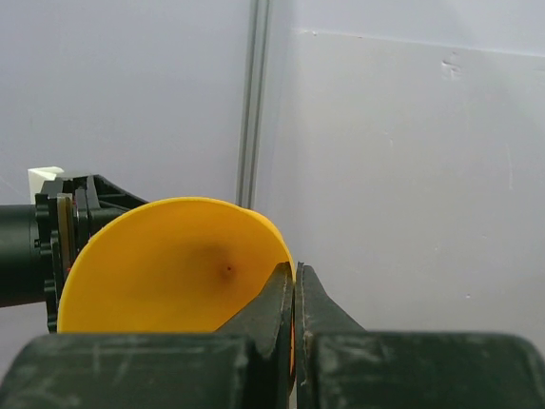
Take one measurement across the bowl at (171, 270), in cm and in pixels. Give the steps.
Actual size: about 7.3 cm
Opposite edges: (74, 264), (293, 264)
Size in the image = 293 - 74 = 219 px
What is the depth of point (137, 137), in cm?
60.7
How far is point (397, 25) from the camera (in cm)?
56.0
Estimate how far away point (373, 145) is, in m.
0.626
